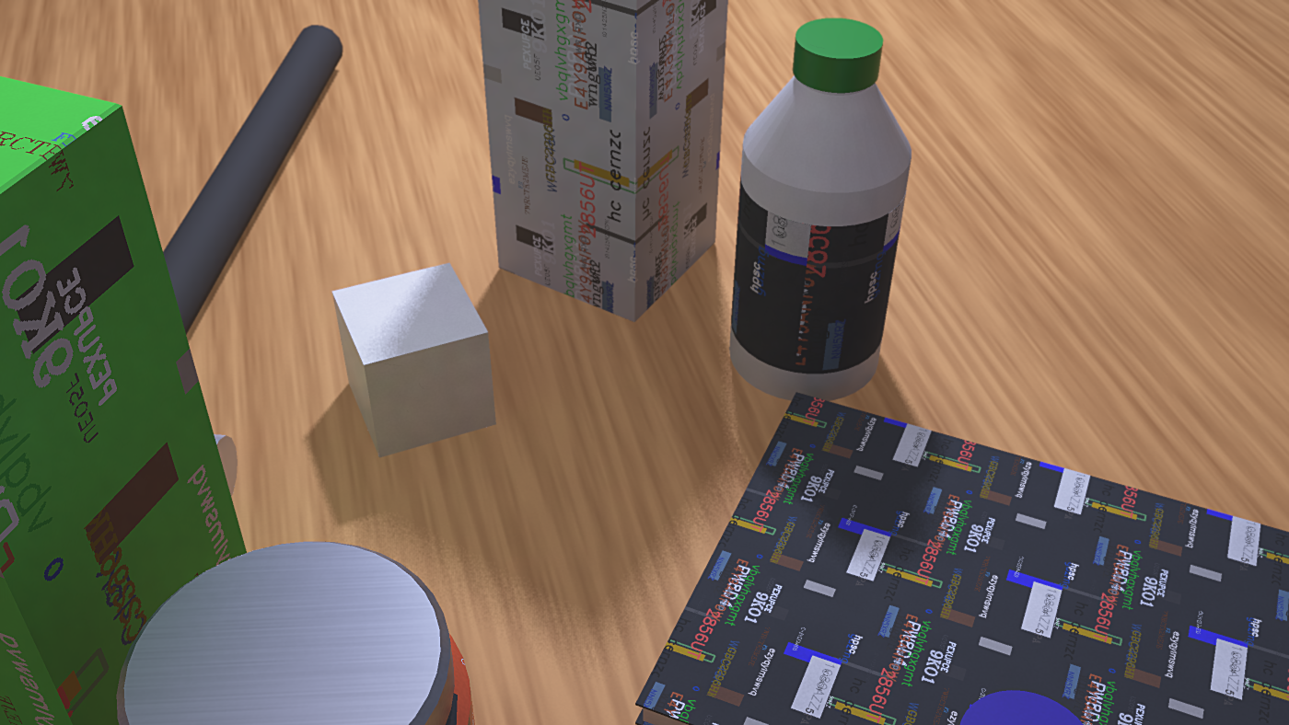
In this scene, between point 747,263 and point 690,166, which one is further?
point 690,166

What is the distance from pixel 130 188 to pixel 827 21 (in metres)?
0.25

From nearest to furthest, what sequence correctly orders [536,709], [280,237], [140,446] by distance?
[140,446], [536,709], [280,237]

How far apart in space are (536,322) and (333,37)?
0.25 metres

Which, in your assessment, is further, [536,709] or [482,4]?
[482,4]

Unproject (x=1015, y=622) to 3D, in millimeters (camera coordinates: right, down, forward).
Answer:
(120, 84, 432)

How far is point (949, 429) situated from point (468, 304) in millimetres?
191

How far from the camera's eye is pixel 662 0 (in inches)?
19.06

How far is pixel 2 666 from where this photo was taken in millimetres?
336

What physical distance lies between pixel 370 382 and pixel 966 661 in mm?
225

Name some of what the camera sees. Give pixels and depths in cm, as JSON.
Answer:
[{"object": "bottle", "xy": [818, 220], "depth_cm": 47.1}]

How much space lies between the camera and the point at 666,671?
0.42 metres

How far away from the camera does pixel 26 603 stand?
1.028 ft

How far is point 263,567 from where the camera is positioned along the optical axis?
31.1cm

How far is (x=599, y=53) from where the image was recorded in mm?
491

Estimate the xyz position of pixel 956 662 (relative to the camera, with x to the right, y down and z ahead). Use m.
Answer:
(0.098, 0.094, 0.419)

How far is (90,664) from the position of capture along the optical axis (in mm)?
343

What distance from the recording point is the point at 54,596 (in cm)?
32.2
